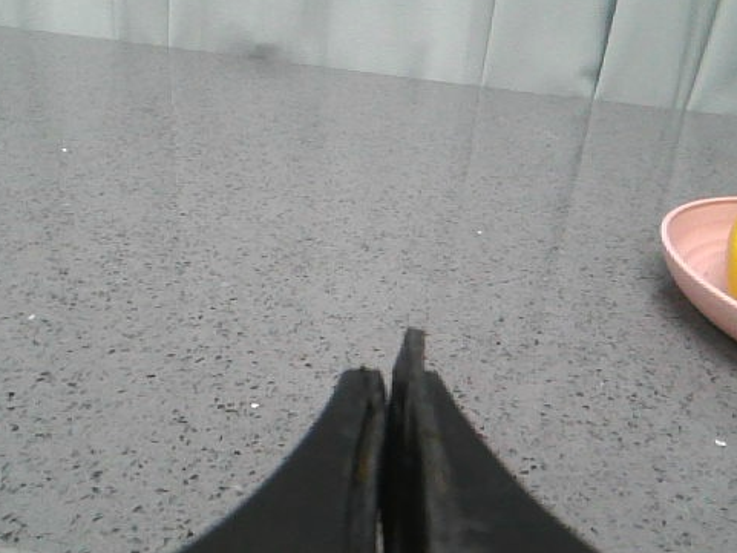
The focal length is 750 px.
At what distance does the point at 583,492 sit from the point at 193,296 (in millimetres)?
174

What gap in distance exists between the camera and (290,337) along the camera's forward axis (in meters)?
0.294

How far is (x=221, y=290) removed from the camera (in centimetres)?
32.5

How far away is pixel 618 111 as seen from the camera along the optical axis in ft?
2.404

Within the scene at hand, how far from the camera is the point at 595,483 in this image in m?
0.233

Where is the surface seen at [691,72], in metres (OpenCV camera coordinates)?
(0.329, -0.208, 0.752)

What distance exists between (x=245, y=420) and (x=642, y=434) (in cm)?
13.4

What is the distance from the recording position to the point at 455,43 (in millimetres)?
759

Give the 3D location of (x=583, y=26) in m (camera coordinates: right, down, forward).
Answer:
(0.215, -0.250, 0.740)

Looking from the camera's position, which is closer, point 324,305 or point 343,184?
point 324,305

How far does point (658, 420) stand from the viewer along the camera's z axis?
0.266 m

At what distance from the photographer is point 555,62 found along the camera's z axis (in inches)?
29.81

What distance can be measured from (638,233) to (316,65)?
452 millimetres

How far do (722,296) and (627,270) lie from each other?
8.6 cm

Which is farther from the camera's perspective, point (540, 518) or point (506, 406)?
point (506, 406)

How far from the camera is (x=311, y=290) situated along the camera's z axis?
0.333m

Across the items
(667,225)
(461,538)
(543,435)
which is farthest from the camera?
(667,225)
